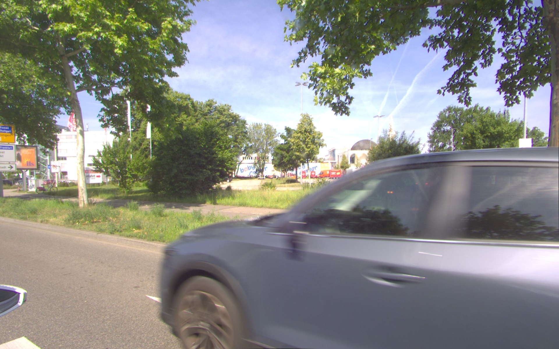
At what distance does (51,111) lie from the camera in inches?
786

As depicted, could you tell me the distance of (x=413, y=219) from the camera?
296 centimetres

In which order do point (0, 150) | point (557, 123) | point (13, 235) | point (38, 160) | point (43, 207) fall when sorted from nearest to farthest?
point (557, 123) → point (13, 235) → point (43, 207) → point (0, 150) → point (38, 160)

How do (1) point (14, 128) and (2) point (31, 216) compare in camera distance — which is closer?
(2) point (31, 216)

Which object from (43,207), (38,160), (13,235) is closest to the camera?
(13,235)

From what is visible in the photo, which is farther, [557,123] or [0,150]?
[0,150]

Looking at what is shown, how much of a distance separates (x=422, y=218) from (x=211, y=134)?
1803 cm

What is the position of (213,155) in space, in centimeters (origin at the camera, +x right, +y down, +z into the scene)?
(-442, -154, 1893)

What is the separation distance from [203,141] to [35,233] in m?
11.2

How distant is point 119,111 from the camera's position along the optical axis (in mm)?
15294

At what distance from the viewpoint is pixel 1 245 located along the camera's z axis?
6849 mm

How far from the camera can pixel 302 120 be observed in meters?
23.9

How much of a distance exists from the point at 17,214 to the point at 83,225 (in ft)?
17.5

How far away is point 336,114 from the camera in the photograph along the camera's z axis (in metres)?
7.08

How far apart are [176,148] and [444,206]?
700 inches

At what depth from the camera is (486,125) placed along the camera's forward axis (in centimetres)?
2735

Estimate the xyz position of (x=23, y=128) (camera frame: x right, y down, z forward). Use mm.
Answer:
(-19908, -3854, 22227)

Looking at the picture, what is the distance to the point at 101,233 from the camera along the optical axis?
7.70 m

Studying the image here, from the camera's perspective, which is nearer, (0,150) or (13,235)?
(13,235)

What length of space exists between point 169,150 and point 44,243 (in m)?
11.7

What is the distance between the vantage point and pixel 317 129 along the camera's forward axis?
23.4 meters

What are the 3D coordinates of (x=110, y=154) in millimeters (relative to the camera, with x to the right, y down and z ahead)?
(-13751, -1959, 23177)

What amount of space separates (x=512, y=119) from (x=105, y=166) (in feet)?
123
